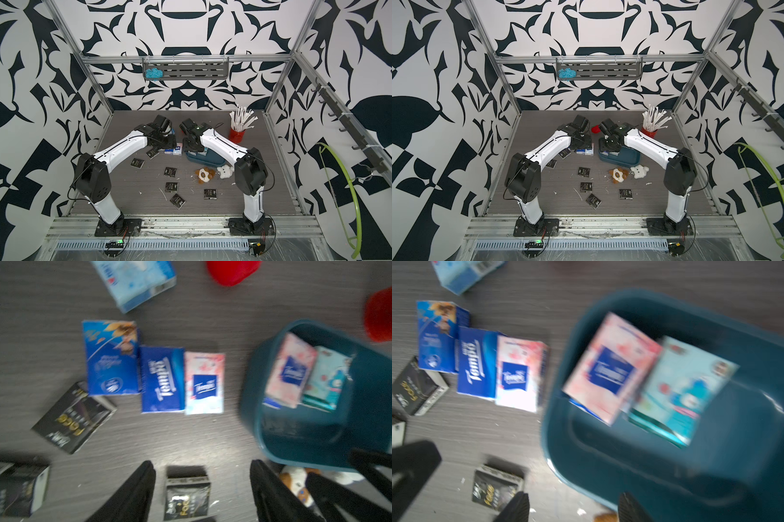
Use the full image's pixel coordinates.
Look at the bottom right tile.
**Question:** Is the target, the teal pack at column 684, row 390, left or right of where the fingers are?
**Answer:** right

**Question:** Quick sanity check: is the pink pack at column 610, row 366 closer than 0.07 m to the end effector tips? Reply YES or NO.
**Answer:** NO

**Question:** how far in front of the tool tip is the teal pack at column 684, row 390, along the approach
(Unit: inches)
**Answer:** 2.2 in

